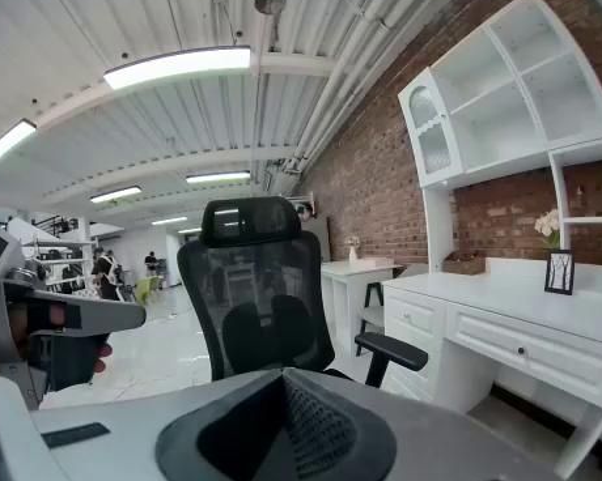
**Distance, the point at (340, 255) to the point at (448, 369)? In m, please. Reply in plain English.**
Somewhere around 2.30 m.

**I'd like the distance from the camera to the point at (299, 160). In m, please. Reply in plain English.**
Approximately 3.46 m.

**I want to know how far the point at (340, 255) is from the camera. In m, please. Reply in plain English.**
Roughly 2.89 m.

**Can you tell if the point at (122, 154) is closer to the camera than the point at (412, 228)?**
No

